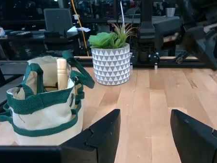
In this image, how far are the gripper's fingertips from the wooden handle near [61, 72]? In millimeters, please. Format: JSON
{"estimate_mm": 221}
